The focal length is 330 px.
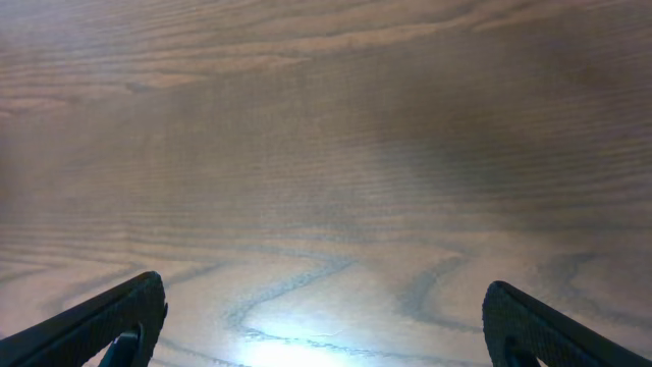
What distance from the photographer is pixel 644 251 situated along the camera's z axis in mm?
209

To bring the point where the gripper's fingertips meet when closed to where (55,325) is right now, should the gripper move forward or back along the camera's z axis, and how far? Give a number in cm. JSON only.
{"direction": "back", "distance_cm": 2.8}

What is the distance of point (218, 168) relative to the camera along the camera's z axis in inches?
11.94

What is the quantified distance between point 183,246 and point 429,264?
0.210 metres

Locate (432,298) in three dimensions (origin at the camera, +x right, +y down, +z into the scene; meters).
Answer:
(0.078, 0.083, 0.235)

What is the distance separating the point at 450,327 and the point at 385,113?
6.60 inches

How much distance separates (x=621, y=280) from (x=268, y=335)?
9.67 inches

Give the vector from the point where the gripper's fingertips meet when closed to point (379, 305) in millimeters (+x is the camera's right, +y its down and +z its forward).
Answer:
(42, 56, 148)

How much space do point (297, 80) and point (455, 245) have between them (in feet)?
0.633

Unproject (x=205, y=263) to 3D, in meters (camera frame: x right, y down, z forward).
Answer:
(-0.102, 0.071, 0.287)

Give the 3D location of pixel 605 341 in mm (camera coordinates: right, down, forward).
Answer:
(53, 29, 61)

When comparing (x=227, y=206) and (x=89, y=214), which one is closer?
(x=227, y=206)

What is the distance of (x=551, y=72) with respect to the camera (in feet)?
0.806

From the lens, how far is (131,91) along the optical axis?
0.351m

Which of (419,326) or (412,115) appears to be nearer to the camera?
(419,326)

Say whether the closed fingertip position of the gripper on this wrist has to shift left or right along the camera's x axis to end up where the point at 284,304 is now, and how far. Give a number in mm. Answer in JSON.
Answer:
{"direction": "left", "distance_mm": 30}

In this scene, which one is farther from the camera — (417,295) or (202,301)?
(202,301)

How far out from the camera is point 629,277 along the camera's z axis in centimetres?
20.8

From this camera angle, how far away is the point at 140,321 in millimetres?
83

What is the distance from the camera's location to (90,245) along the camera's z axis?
323 mm

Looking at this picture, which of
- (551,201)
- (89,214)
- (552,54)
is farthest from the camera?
(89,214)

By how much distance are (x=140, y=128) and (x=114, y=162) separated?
4.3 cm

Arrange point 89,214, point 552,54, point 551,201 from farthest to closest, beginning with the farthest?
point 89,214 → point 552,54 → point 551,201

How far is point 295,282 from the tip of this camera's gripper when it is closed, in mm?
175

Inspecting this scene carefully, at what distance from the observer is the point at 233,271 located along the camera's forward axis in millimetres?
278

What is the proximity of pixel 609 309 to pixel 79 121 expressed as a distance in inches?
19.62

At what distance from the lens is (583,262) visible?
0.216 metres
